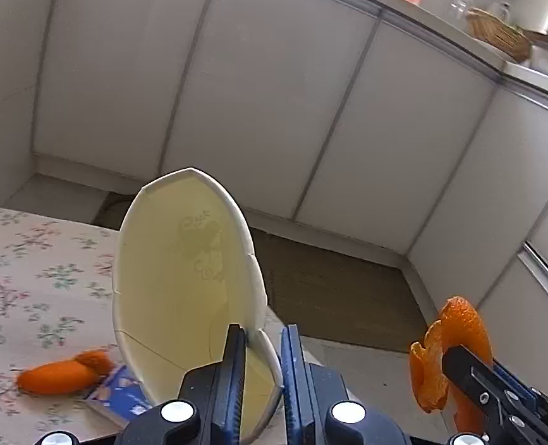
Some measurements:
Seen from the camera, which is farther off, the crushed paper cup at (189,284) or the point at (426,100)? point at (426,100)
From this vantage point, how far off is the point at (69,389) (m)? 0.296
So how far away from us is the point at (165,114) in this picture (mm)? 932
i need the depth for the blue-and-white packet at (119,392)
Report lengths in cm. 31.0
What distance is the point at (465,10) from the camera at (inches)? 44.7
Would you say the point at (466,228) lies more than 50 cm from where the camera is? Yes.
